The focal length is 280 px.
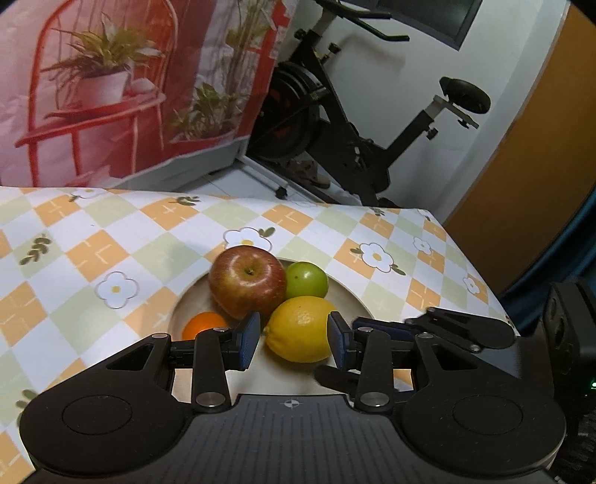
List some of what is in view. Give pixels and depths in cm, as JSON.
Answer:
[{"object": "yellow lemon", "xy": [299, 327], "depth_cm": 20.1}, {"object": "exercise bike", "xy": [356, 162], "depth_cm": 109.6}, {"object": "red apple", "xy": [248, 279], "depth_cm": 21.4}, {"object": "green fruit", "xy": [307, 279], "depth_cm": 25.1}, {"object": "beige plate", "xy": [346, 294], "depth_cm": 28.1}]

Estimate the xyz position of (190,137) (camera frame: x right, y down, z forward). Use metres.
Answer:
(-0.363, -0.410, 0.893)

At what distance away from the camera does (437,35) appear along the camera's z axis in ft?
2.880

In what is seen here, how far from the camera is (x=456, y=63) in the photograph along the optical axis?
34.54 inches

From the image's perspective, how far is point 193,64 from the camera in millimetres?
674

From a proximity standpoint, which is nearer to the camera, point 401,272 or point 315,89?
point 401,272

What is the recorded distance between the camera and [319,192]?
1.374 m

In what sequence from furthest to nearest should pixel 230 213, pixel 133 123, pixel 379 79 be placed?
pixel 379 79 → pixel 133 123 → pixel 230 213

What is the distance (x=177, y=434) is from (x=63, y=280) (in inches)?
10.11

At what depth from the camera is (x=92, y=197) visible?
0.966 ft

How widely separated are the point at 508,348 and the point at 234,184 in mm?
1239

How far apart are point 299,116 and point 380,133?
42.0cm

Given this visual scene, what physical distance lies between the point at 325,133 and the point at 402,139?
341 millimetres

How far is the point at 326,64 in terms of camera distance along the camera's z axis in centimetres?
120.1

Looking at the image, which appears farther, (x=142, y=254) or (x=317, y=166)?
(x=317, y=166)

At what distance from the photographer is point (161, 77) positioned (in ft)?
2.025

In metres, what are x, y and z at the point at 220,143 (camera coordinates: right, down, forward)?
(-0.291, -0.441, 1.048)

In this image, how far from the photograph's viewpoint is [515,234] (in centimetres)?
63.6
